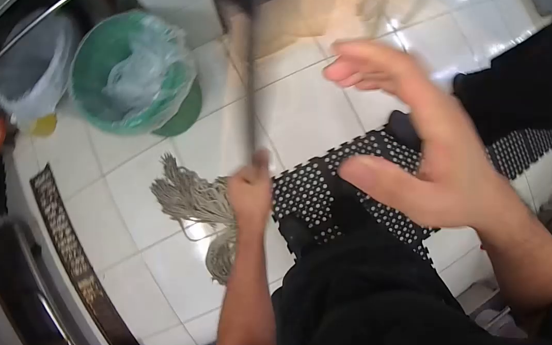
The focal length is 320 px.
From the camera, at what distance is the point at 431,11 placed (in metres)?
1.36

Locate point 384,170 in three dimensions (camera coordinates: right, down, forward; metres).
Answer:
(0.059, -0.001, 0.167)

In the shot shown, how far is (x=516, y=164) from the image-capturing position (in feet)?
4.63

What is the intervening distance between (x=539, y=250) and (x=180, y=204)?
1325 millimetres

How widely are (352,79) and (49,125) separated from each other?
5.623ft

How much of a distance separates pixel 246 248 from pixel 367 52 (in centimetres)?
40.9

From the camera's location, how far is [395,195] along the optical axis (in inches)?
6.73

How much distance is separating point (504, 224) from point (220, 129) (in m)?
1.33

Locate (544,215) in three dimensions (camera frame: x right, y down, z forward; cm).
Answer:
(157.7, 28.2, 137.5)

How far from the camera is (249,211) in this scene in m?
0.53

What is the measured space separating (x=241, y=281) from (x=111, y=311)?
4.476 feet

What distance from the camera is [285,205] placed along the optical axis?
1.41 m

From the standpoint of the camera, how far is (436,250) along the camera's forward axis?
1.37 m

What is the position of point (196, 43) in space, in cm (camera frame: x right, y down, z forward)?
(-36.3, -55.8, 128.9)

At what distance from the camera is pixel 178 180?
1372mm

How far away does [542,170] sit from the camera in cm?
139.2

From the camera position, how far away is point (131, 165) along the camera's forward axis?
54.09 inches
